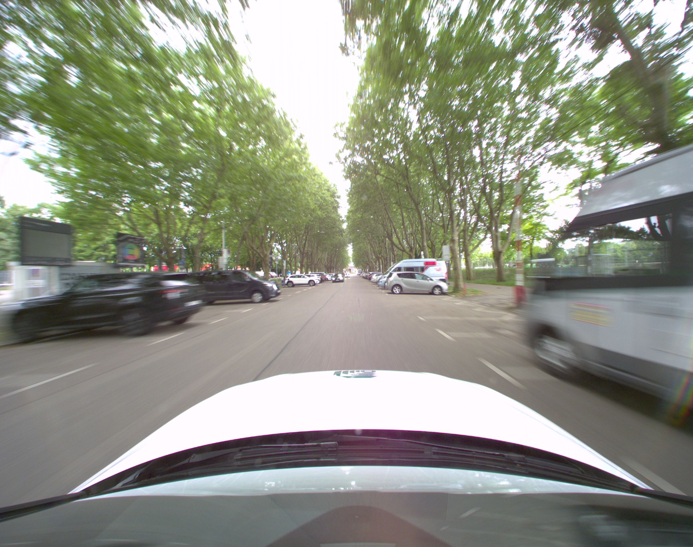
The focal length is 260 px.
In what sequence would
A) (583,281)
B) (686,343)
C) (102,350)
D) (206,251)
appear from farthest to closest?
1. (206,251)
2. (102,350)
3. (583,281)
4. (686,343)

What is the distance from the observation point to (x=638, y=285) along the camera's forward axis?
9.04 feet

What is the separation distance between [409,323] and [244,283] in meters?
10.2

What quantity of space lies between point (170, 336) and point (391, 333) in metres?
5.74

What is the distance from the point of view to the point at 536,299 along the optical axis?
399 cm

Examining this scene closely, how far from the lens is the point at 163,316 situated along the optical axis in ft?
23.5

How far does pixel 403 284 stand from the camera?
18.1 meters

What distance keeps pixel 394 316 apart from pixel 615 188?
660 cm

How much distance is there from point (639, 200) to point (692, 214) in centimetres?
46

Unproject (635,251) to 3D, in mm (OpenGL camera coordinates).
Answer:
(3067, 214, -2797)

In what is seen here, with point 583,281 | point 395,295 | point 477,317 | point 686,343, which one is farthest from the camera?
point 395,295

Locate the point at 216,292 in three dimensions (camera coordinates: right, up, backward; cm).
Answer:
(-722, -110, -1391)

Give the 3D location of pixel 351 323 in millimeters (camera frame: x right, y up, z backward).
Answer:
(9, -1545, -7814)

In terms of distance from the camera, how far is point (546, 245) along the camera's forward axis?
150 inches

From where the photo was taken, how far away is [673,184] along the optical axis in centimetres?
251

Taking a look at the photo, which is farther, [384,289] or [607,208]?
[384,289]

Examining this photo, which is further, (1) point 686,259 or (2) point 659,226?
(2) point 659,226

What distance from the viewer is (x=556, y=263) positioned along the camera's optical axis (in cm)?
388

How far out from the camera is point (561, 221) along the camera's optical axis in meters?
3.61

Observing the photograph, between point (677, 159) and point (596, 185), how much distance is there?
74 cm

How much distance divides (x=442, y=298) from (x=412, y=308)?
18.0ft

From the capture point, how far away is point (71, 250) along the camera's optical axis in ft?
58.1

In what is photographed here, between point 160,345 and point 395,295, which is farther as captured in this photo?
point 395,295
